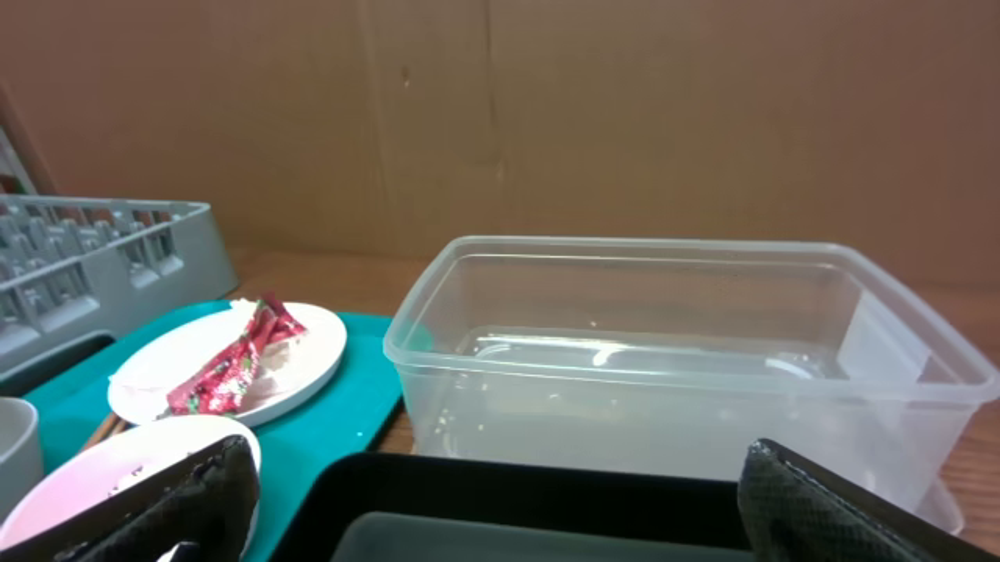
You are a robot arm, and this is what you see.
how far is the pale pink bowl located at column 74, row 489 off the gripper line vertically in the hand cam
(A) down: 6 inches (B) up: 6 inches
(A)
Camera view: the pale pink bowl left or right of the gripper?
(A) right (B) left
(B)
what is distance of the pale pink bowl to the camera
(A) 11 inches (B) 21 inches (C) 6 inches
(A)
